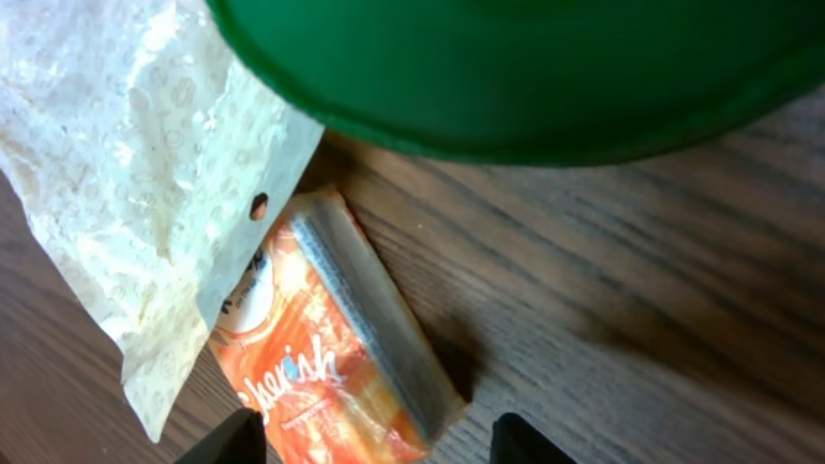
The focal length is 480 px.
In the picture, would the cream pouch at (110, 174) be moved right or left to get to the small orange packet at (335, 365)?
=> right
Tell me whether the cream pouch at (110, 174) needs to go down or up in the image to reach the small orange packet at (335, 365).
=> down
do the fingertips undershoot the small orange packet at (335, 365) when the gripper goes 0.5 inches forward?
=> yep
